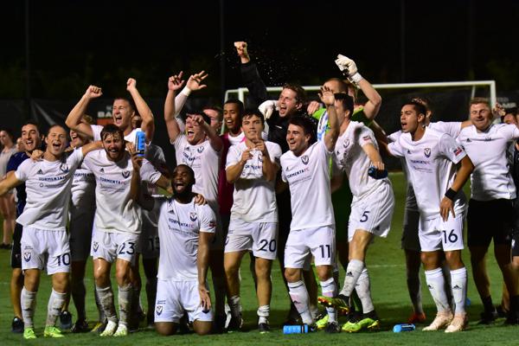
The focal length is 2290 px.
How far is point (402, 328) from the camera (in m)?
19.71
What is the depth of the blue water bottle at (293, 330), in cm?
1952.3
